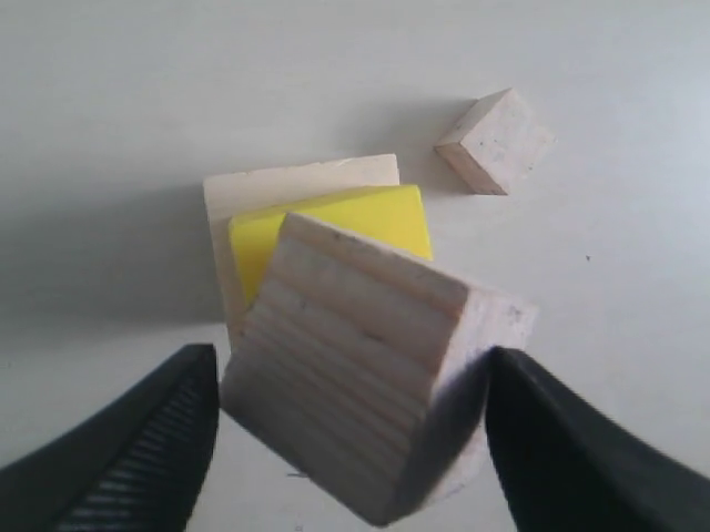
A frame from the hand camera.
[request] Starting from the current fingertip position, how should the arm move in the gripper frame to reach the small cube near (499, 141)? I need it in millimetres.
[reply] right by 73, up by 22, forward by 176
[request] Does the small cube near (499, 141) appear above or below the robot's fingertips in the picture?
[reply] above
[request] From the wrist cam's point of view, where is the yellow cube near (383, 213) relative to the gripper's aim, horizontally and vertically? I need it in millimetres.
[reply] right by 8, up by 21
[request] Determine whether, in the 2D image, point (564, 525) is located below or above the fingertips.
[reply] below
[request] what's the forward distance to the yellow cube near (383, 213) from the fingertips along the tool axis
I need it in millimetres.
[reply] 59
